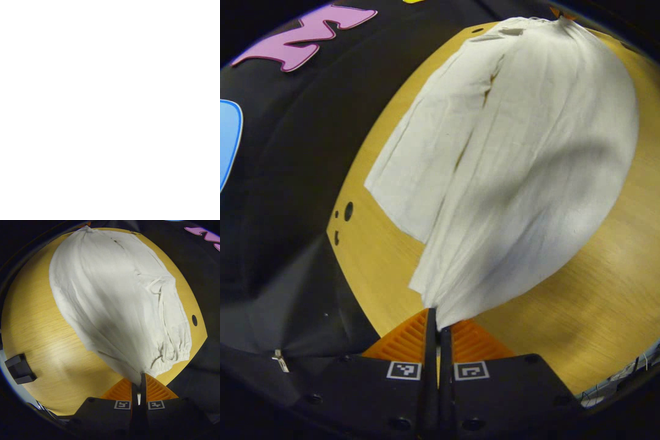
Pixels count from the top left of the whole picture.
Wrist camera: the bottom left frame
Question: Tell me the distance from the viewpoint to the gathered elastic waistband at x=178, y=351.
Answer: Approximately 202 millimeters.

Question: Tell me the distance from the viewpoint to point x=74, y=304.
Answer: Approximately 152 millimeters.

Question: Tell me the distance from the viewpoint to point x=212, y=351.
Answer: Approximately 264 millimeters.

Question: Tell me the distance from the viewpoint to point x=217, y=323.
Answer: Approximately 230 millimeters.

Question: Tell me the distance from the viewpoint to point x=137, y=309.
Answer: Approximately 199 millimeters.

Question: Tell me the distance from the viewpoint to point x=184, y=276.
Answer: Approximately 321 millimeters.

